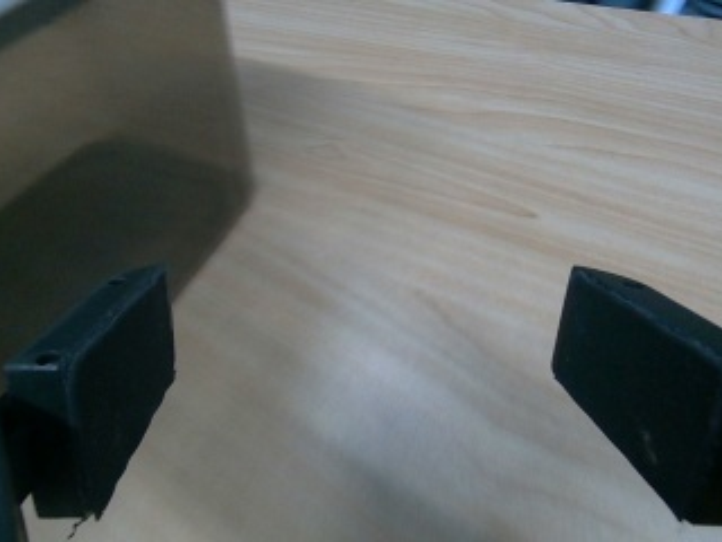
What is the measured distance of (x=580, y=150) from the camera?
234mm

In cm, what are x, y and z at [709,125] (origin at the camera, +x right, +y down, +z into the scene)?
(15.8, -6.6, 23.8)

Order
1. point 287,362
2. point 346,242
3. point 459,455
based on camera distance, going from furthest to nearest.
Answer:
point 346,242 → point 287,362 → point 459,455

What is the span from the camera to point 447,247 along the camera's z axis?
0.667 ft

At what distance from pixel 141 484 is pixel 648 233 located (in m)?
0.205

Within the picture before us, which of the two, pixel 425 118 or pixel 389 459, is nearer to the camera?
pixel 389 459

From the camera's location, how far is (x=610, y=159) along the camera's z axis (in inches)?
9.00

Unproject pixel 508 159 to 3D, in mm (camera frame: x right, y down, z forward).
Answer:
(68, -52, 234)

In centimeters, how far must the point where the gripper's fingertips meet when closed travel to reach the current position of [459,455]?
7.0

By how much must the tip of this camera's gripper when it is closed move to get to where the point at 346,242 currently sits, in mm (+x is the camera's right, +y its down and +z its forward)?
(-5, -18, 95)

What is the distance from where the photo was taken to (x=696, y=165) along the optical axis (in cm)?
22.3

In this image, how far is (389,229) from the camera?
0.692 ft

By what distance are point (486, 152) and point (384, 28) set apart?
5.56 inches

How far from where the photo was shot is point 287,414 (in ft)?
0.531

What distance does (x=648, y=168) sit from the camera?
22.3cm

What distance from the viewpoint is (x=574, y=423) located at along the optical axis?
15.6 cm

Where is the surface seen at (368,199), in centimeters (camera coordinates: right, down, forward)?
(0.3, -3.2, 22.3)

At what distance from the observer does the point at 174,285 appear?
0.199m

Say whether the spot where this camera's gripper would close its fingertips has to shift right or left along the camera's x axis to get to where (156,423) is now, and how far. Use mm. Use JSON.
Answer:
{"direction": "left", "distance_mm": 68}

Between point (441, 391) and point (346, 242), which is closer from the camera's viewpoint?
point (441, 391)

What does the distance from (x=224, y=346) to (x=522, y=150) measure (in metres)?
0.163

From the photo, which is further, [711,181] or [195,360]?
[711,181]

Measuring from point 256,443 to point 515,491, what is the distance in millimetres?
79

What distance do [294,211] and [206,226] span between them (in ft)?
0.135

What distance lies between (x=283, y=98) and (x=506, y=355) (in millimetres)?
194

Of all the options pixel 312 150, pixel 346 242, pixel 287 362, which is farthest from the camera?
pixel 312 150

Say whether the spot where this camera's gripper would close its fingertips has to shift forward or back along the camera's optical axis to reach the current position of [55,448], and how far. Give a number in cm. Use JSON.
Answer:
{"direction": "back", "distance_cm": 5.3}
